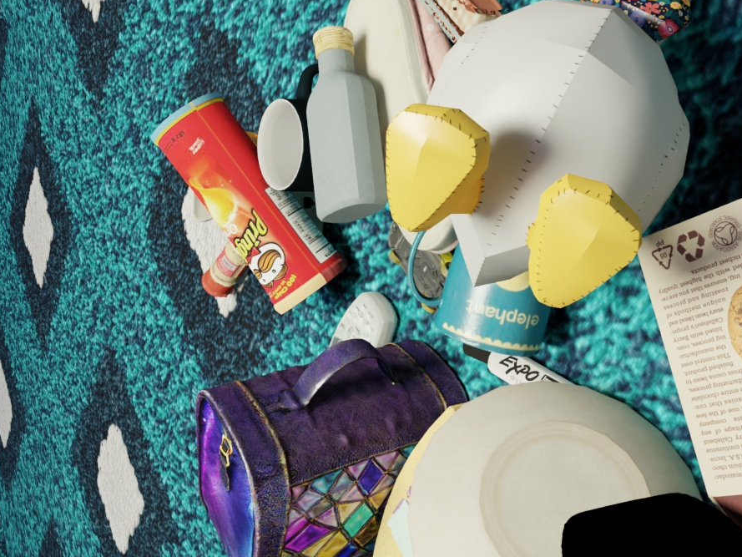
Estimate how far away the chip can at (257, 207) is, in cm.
76.5
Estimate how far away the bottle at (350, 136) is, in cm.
65.3
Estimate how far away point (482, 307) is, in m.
0.524
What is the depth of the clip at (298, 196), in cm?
83.7
